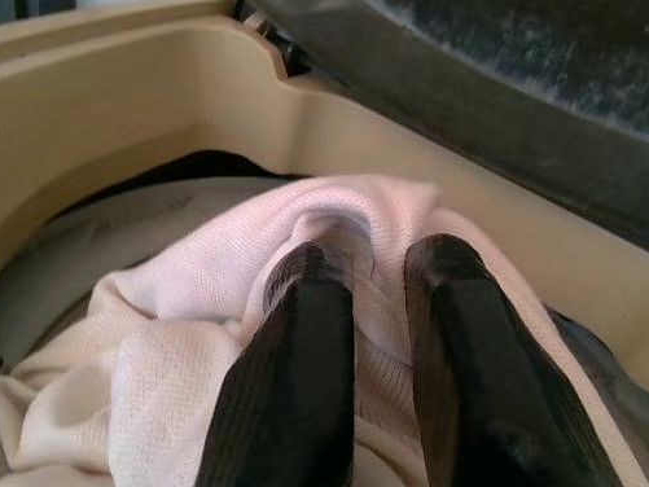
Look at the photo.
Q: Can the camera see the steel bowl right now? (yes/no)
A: No
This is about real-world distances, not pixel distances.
Q: Length of the straight line joining the point at x=362, y=95 and the point at x=65, y=201?
A: Approximately 7.2 inches
Q: Depth to the point at x=580, y=27, please.
A: Approximately 10.5 inches
